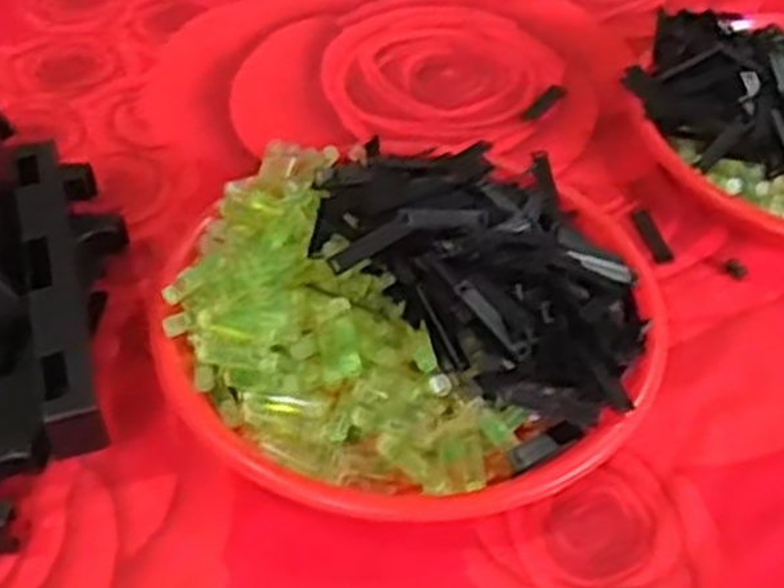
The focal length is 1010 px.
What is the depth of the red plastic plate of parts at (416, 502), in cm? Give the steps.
Edges: (154, 369), (667, 339)
True span ~ 26.2 cm
Span in the image = sqrt((667 - 154)**2 + (369 - 339)**2) = 514 px
Depth = focal length * true span / span in the image = 1010 * 26.2 / 514 = 51.5 cm
